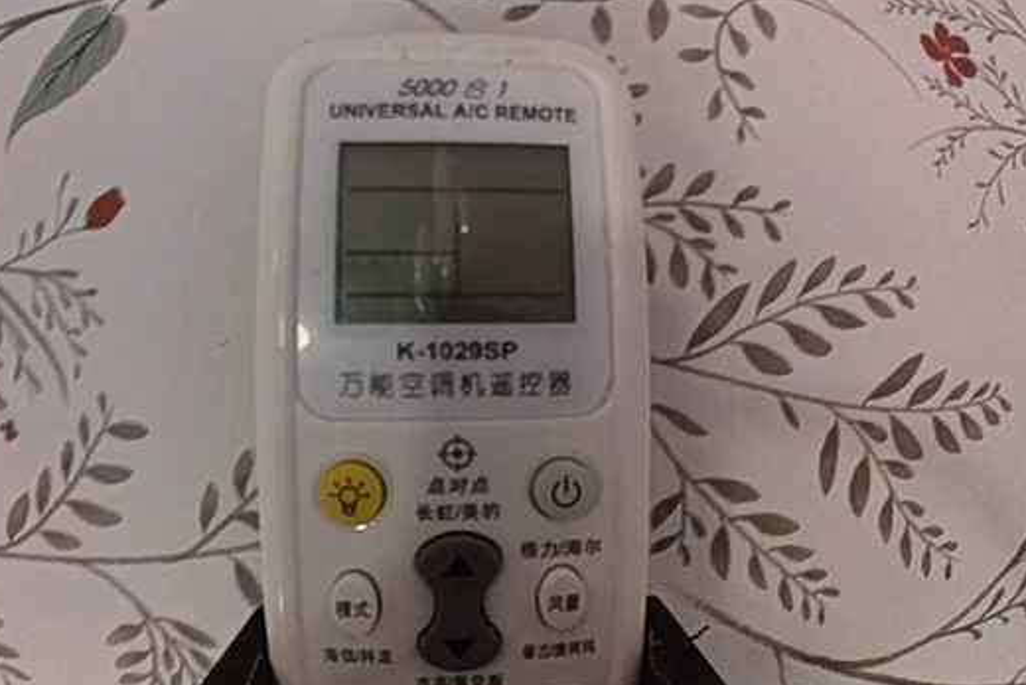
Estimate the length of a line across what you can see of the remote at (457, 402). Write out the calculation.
Physical size ≈ 4.8 cm
Opposite edges: (257, 402), (648, 402)
Size in the image = 648 - 257 = 391 px
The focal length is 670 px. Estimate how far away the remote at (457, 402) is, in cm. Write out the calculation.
Distance = focal length × physical size / size in the image = 670 × 4.8 / 391 = 8.2 cm
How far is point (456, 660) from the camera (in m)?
0.074
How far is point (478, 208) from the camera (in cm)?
8.1
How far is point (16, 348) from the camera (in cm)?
10.5
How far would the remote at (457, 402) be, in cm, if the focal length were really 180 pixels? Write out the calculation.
Distance = focal length × physical size / size in the image = 180 × 4.8 / 391 = 2.2 cm
